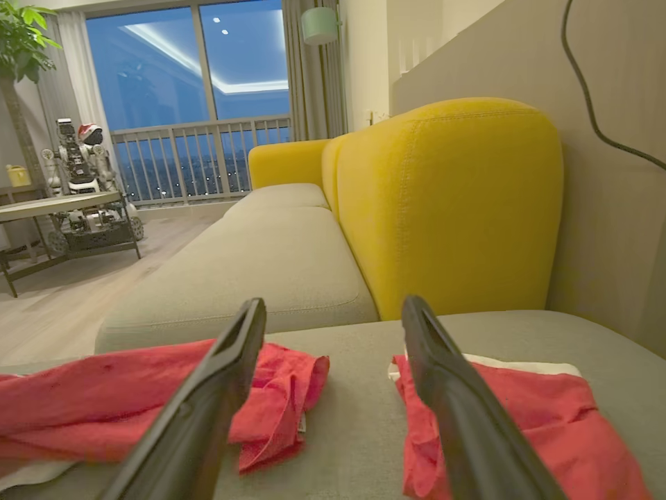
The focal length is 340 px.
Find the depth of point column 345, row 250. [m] 0.917 m
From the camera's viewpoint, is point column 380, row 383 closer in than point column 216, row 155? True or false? true
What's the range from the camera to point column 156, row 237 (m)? 2.688 m
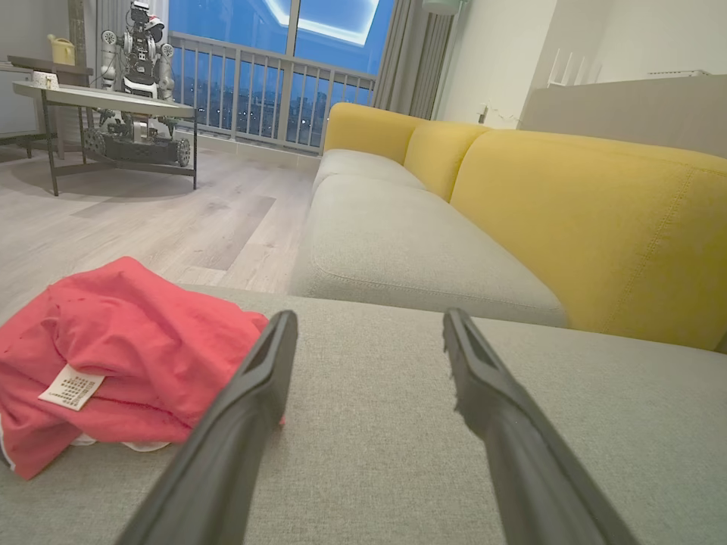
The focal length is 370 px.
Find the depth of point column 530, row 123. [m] 1.609 m
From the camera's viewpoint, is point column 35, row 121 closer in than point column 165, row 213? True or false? false
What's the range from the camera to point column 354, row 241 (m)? 0.761 m
